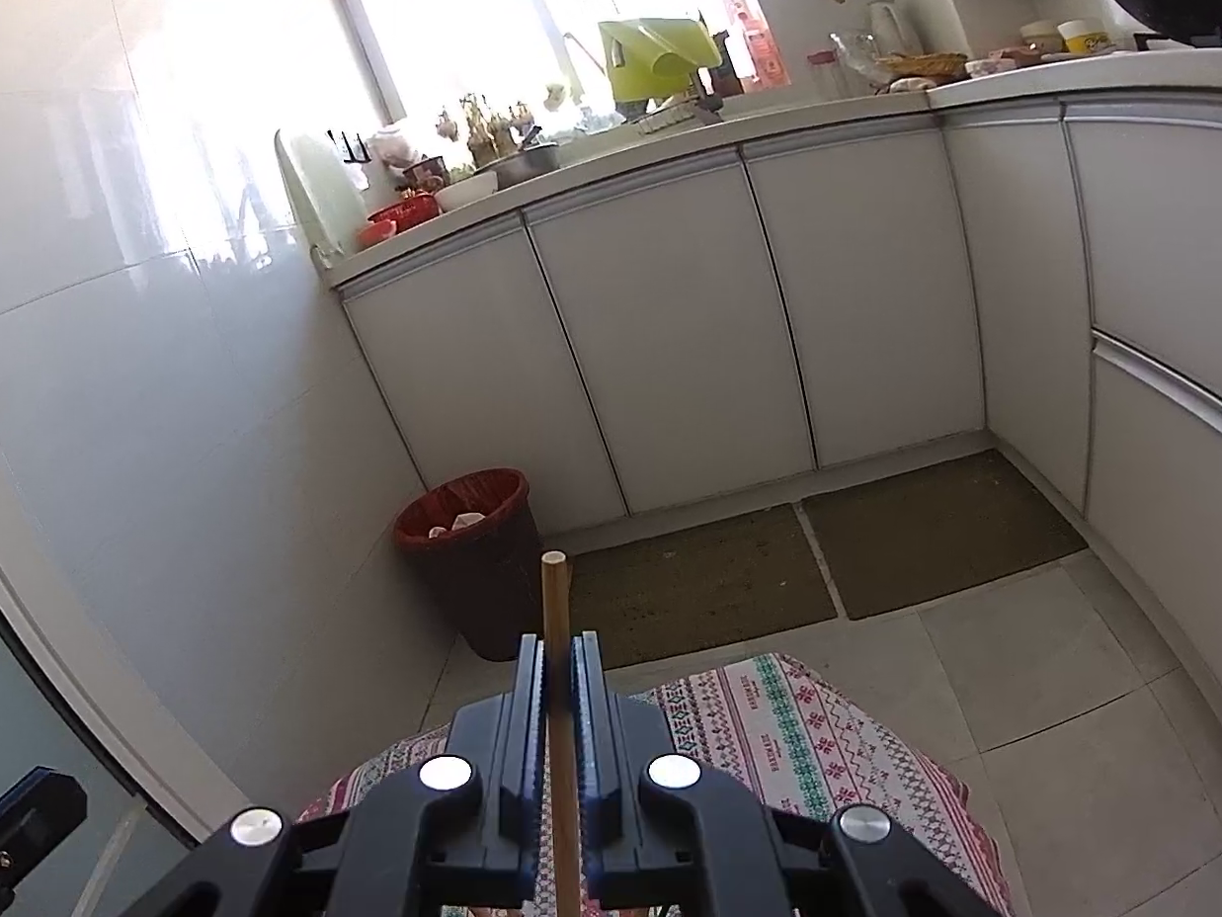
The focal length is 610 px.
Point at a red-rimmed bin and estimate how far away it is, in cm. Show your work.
Position in the image: (480, 571)
Opposite edges: (436, 599), (537, 528)
Apparent size = sqrt((537 - 436)^2 + (599 - 528)^2) = 123 px
Real size ≈ 22.8 cm
Distance = focal length * real size / apparent size = 610 * 22.8 / 123 = 113.1 cm
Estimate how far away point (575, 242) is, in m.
1.016
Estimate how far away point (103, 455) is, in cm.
54.8
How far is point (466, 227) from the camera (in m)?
1.019
